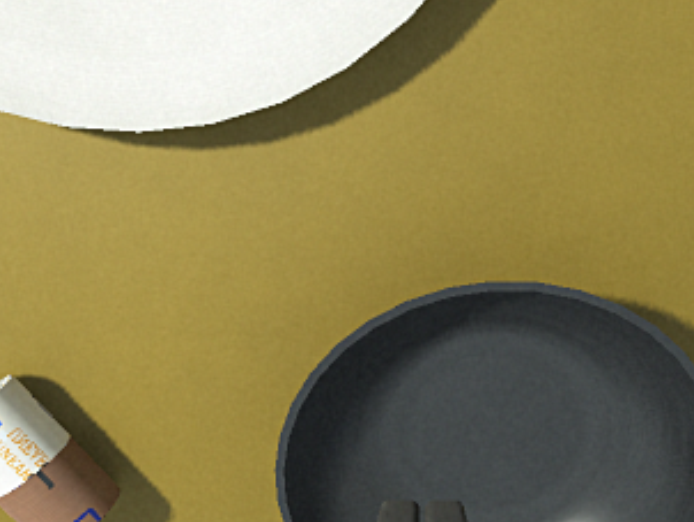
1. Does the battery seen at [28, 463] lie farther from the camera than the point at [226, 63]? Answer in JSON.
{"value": true}
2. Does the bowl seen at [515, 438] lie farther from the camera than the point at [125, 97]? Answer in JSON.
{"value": true}
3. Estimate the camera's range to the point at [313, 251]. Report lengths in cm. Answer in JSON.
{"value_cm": 24.7}
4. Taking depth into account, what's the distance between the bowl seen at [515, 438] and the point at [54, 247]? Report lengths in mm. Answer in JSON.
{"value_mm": 184}
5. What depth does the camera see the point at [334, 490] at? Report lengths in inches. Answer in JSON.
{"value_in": 10.1}
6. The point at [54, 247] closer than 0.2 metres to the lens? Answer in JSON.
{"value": false}
